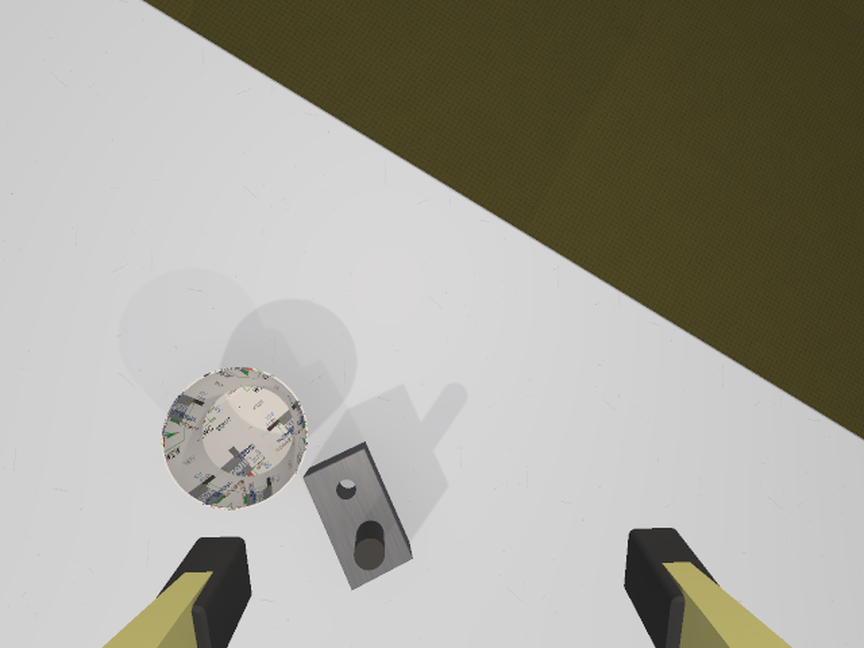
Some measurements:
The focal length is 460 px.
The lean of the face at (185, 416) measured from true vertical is 24°.
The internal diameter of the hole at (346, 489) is 0.013 meters.
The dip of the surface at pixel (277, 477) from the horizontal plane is 66°.
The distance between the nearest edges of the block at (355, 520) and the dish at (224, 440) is 0.005 meters.
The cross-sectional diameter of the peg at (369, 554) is 0.018 meters.
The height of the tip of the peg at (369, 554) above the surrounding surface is 0.031 meters.
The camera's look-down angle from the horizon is 81°.
